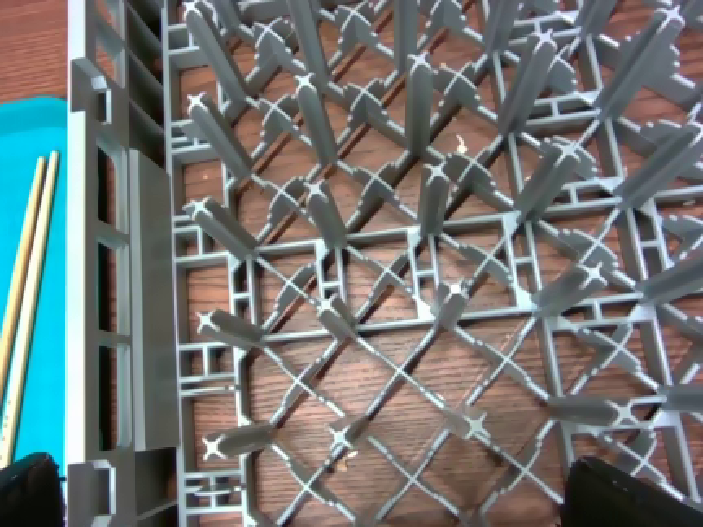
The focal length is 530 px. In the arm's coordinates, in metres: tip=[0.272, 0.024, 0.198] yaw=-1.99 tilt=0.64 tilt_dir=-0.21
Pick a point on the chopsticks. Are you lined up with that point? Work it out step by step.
Chopsticks: pixel (23, 309)
Where the gripper would land if lowered straight down: (367, 424)
Gap right in the picture ≈ -0.220 m
Gap up in the picture ≈ 0.067 m
Picture right, in the arm's axes = (cos(yaw), sin(yaw)) = (cos(-1.99), sin(-1.99)) = (-0.407, -0.913)
Picture up, in the arm's axes = (-sin(yaw), cos(yaw)) = (0.913, -0.407)
Move = gap right × picture right + gap up × picture up = -0.220 × (-0.407, -0.913) + 0.067 × (0.913, -0.407) = (0.151, 0.174) m
New position = tip + move = (0.272, 0.024) + (0.151, 0.174) = (0.423, 0.198) m
Length of the move = √(0.151² + 0.174²) = 0.230 m
Lined up (within 0.02 m)? 0.230 ≥ 0.02, so no
